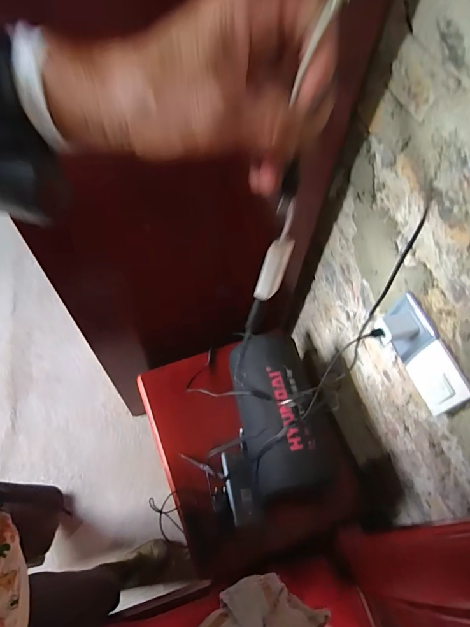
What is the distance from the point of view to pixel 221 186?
0.734 m

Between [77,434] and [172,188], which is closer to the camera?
[172,188]

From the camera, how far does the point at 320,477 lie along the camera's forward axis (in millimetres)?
723

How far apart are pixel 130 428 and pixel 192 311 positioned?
1.902 ft

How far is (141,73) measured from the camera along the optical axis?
0.650 feet

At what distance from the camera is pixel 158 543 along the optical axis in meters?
1.015

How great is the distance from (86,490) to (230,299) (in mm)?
793

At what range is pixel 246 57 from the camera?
0.204 m

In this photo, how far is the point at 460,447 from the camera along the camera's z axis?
1.784ft

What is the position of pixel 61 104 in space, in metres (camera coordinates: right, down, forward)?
(-0.095, -0.111, 0.216)

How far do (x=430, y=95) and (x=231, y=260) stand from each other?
0.456 meters

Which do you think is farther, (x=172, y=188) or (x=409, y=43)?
(x=172, y=188)

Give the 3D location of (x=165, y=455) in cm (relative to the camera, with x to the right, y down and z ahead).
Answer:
(-15.1, 30.9, 74.6)

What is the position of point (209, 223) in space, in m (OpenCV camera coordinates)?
(-0.056, -0.177, 0.794)

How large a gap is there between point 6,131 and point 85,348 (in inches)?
51.76

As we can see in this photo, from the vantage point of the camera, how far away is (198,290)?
0.885 meters

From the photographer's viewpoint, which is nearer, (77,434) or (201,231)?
(201,231)

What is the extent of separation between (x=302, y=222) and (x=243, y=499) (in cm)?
59.1

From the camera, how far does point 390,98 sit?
0.586m

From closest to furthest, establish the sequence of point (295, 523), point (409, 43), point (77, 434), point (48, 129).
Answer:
1. point (48, 129)
2. point (409, 43)
3. point (295, 523)
4. point (77, 434)

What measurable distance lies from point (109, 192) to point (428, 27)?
0.514 metres

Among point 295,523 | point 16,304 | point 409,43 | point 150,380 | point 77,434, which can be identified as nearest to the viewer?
point 409,43

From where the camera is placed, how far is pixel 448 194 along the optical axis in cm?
49.3
